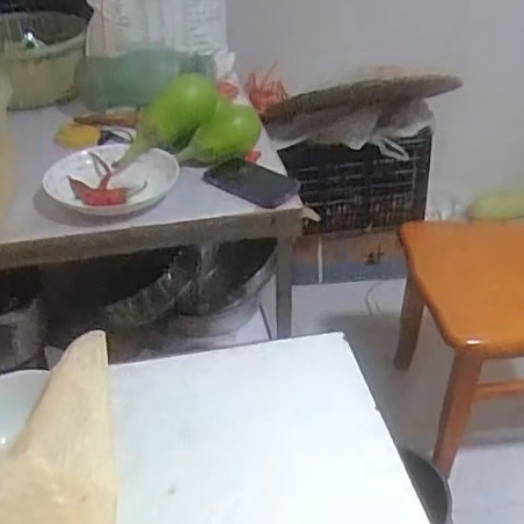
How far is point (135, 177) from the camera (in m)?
1.02
